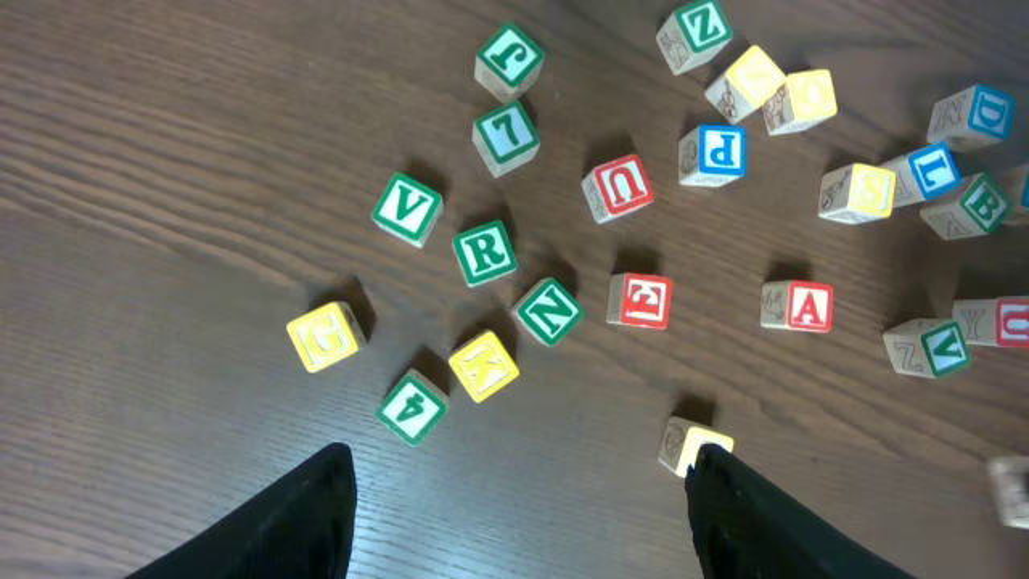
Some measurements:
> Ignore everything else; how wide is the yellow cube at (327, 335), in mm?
34mm
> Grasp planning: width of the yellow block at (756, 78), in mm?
31mm
